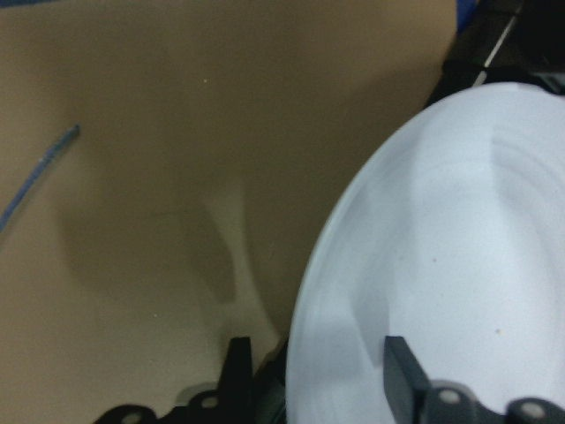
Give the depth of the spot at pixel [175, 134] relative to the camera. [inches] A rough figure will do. 6
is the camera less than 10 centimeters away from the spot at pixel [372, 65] No.
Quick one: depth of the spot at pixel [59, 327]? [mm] 163
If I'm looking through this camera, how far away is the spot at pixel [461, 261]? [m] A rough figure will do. 0.18
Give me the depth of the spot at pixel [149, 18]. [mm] 144
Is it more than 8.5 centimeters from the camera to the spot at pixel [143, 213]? Yes.
